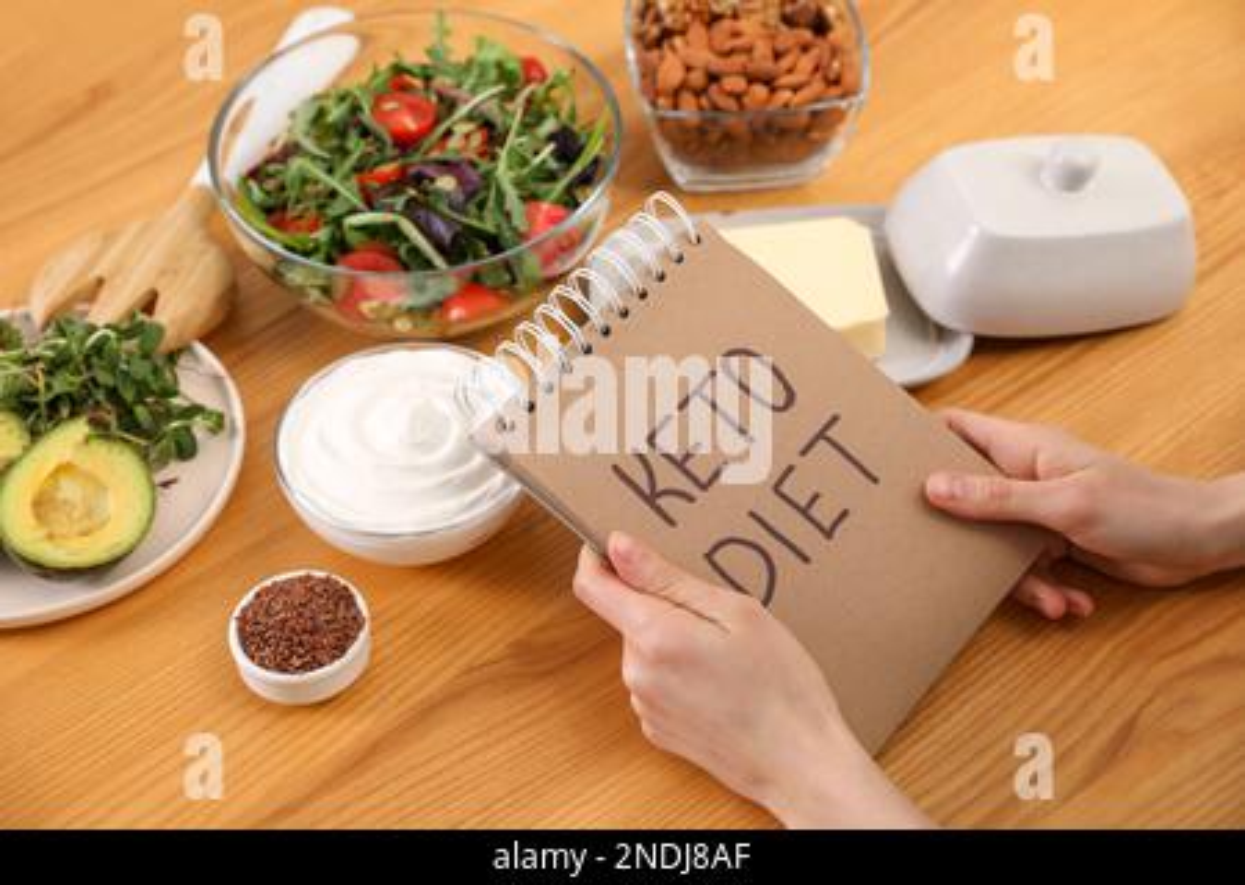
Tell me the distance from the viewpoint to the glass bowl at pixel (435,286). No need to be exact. 43 in
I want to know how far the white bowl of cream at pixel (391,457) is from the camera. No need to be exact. 41 in
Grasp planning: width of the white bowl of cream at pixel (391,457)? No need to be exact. 4 in
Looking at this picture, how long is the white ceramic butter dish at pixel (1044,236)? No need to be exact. 6 in
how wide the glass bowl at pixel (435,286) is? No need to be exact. 8 in
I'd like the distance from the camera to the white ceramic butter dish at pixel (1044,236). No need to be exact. 44 in
